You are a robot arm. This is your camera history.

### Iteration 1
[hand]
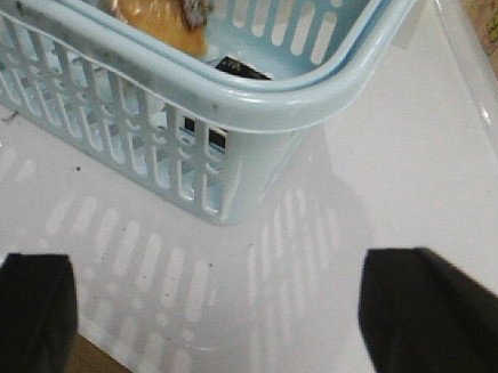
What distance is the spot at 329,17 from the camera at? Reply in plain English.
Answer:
Looking through the camera, the spot at 329,17 is about 17.6 in away.

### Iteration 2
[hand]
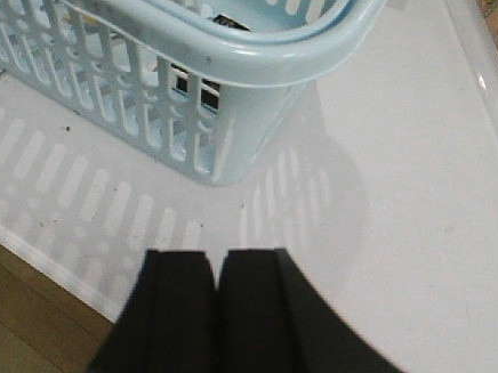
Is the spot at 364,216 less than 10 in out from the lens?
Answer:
No.
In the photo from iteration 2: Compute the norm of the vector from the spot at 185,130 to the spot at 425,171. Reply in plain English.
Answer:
A string stretched from the spot at 185,130 to the spot at 425,171 would measure 7.5 in.
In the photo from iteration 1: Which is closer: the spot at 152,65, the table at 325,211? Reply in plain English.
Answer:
Of the spot at 152,65 and the table at 325,211, nearest the camera position is the spot at 152,65.
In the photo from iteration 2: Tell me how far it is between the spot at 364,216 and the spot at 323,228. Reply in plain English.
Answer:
Between the spot at 364,216 and the spot at 323,228, the distance is 1.3 in.
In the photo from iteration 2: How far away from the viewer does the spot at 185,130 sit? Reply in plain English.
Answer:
The estimated depth of the spot at 185,130 from the camera is 14.7 in.
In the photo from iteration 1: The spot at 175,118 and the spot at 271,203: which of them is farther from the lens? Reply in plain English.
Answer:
Depth comparison of the spot at 175,118 and the spot at 271,203: the farther is the spot at 271,203.
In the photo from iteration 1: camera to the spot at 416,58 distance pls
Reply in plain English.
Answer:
Measured from the camera, the spot at 416,58 is 21.0 in away.
